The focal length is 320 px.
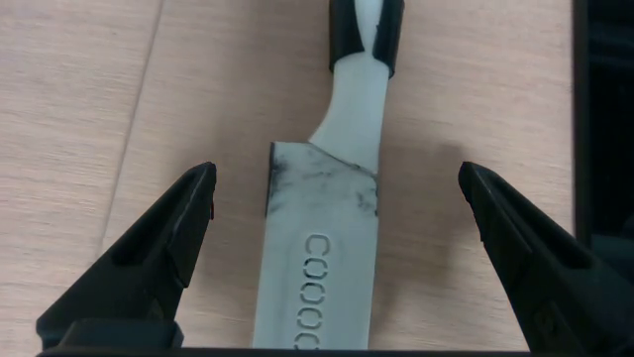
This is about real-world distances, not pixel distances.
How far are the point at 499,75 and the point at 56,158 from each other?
0.622ft

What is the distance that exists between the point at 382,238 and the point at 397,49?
78 mm

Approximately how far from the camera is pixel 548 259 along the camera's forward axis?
7.6 cm

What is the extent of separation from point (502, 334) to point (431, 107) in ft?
0.316

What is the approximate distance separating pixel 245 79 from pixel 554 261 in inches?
4.82

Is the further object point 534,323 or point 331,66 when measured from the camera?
point 331,66

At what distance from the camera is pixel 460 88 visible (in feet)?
0.466

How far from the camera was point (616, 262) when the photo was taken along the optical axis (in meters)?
0.131

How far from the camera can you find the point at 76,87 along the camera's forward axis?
0.132 metres

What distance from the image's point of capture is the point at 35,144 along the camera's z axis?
127 millimetres

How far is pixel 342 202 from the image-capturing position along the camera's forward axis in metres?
0.115

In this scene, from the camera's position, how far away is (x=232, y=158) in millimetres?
131

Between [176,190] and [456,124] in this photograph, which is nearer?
[176,190]

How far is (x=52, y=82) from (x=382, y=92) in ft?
0.441

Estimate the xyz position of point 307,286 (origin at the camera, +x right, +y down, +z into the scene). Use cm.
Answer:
(-0.2, 3.8, 11.1)

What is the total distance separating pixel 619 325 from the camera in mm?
60

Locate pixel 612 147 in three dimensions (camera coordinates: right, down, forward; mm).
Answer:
(131, -12, 140)

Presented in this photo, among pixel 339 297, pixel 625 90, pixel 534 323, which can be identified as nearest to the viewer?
pixel 534 323

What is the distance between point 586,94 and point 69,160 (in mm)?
222

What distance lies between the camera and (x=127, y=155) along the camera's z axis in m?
0.129

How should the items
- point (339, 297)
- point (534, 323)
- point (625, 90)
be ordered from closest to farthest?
point (534, 323) < point (339, 297) < point (625, 90)

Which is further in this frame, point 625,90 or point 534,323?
point 625,90

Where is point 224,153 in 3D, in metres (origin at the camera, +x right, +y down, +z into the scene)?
(-0.036, -0.009, 0.131)
